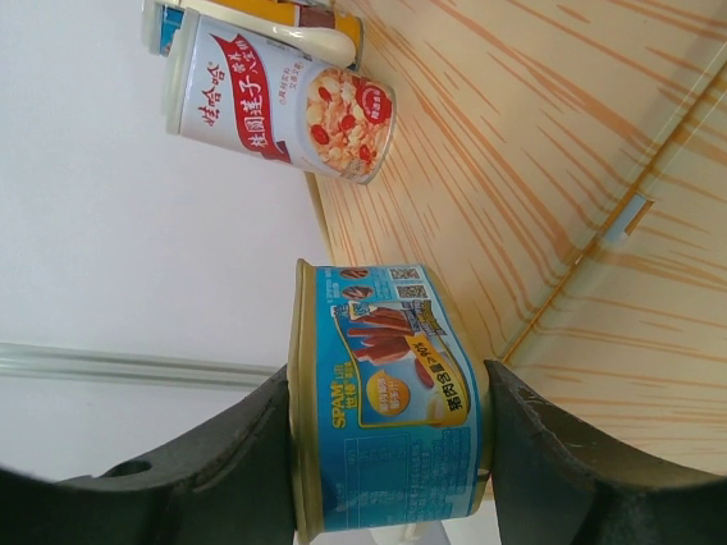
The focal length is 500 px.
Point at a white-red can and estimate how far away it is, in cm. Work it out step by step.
Position in the image: (245, 92)
Opposite edges: (168, 67), (388, 140)
Span in pixels = sqrt((388 - 168)**2 + (140 - 67)**2) = 232 px
Actual span ~ 12.1 cm
Distance = focal length * actual span / span in pixels = 500 * 12.1 / 232 = 26.1 cm
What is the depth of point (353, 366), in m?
0.127
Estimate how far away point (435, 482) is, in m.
0.128
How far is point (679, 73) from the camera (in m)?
0.120
